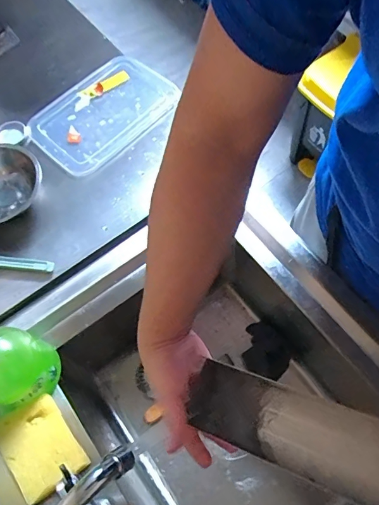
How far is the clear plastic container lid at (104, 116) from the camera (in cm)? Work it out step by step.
Edges: (48, 157), (158, 74)
Physical size ≈ 22.4 cm
Apparent size = √((158 - 48)² + (157 - 74)²) = 138 px
Focal length ≈ 410 px
Depth = focal length × physical size / apparent size = 410 × 22.4 / 138 = 66.6 cm
